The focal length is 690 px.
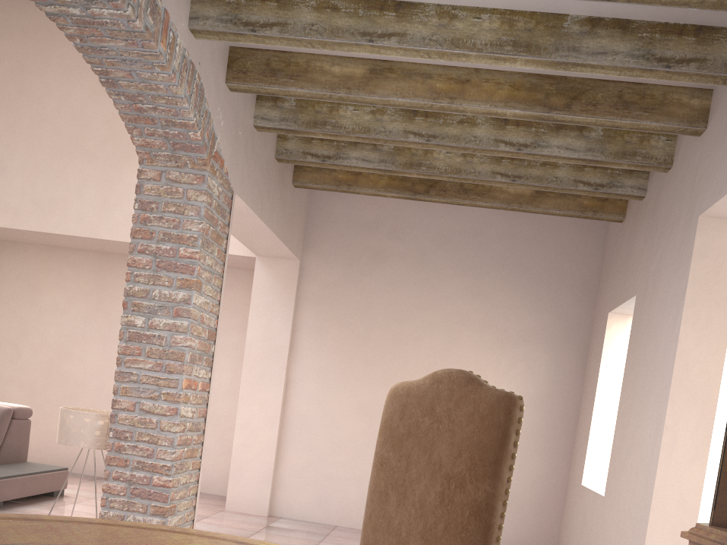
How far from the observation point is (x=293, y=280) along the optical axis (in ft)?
20.0

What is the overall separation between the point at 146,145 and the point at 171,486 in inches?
71.4

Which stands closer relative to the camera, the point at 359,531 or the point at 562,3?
the point at 562,3

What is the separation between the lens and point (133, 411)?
3.74 meters

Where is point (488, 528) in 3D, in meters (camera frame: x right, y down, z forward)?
(0.34, 0.67, 1.74)

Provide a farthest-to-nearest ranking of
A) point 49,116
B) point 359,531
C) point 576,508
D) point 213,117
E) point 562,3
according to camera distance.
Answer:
point 49,116 > point 359,531 > point 576,508 > point 213,117 > point 562,3

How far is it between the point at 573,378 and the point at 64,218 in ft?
15.4

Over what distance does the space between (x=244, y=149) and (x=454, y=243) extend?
87.5 inches

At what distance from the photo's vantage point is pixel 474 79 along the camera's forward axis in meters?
3.94

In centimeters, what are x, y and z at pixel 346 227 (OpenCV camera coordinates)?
(-15, -37, 623)

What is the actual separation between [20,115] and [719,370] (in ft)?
20.3

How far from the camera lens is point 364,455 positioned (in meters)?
5.81

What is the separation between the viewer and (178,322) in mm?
3804

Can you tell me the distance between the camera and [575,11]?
11.0ft

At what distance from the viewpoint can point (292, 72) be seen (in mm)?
4075

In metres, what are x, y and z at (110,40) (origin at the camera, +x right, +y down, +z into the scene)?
(-1.07, -0.94, 3.28)

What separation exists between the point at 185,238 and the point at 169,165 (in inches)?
15.6

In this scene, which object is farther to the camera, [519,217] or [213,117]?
[519,217]

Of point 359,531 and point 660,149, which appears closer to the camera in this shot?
point 660,149

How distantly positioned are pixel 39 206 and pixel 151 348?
3452mm

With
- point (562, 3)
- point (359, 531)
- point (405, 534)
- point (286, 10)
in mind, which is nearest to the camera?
point (405, 534)

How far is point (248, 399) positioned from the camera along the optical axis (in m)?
5.95

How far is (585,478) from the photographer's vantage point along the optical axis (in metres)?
5.01
